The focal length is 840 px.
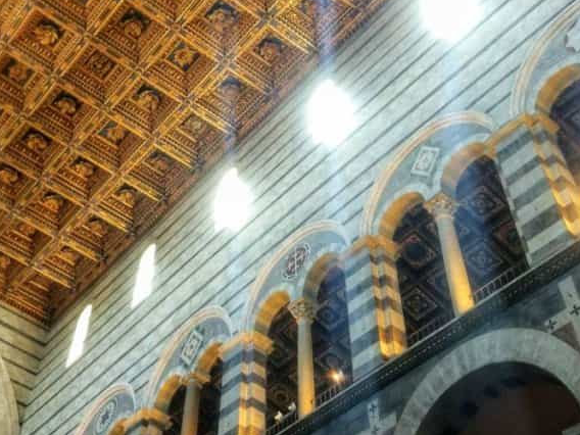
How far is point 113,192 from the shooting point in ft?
53.3

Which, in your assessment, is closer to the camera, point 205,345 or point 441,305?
point 205,345

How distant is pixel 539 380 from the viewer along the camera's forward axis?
7.53 m

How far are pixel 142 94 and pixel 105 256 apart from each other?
3782 mm

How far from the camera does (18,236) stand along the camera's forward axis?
57.1ft

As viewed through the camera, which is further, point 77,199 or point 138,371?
point 77,199

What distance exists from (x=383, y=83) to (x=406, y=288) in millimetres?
4188

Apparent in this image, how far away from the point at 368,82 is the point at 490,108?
2.82m

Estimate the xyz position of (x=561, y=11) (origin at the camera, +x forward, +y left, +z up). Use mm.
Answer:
(9216, -2861, 2188)

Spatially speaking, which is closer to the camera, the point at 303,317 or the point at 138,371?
the point at 303,317

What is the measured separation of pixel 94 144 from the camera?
15.7 meters

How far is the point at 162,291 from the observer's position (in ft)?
46.3

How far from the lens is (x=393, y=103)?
11006 mm

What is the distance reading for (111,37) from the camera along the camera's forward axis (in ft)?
47.0

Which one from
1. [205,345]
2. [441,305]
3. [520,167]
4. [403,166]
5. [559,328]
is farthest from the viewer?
[441,305]

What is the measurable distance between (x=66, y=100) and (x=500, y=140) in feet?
29.5

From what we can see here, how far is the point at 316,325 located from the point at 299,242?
296 cm

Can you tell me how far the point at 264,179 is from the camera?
42.7 feet

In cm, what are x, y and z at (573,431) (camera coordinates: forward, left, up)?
(631, -200, -152)

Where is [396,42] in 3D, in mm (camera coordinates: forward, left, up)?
(11890, -1477, 2442)

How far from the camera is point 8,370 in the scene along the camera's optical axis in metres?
16.9

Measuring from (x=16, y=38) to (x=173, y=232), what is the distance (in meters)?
4.38

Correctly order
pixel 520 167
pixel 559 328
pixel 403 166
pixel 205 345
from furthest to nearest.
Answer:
pixel 205 345 → pixel 403 166 → pixel 520 167 → pixel 559 328
